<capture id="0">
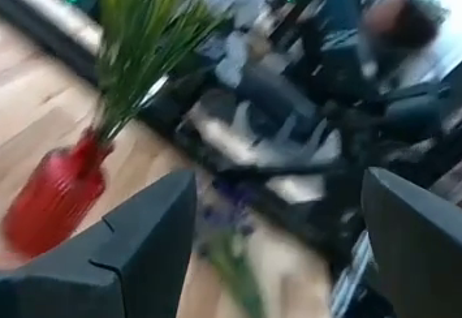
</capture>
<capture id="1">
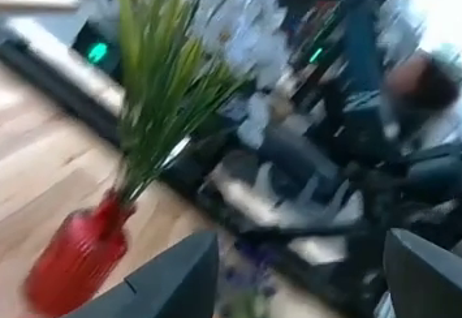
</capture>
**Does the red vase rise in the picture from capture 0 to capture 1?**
No

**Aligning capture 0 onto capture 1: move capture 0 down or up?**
Down

